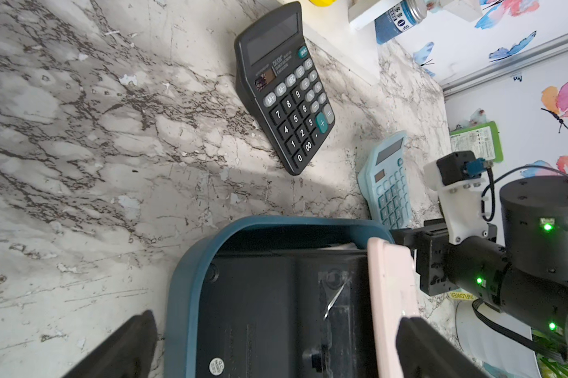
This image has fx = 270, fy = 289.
Query: my fingertips and the storage box located at <177, 306>, less than 4 centimetres apart?
[A] Yes [B] No
Result: B
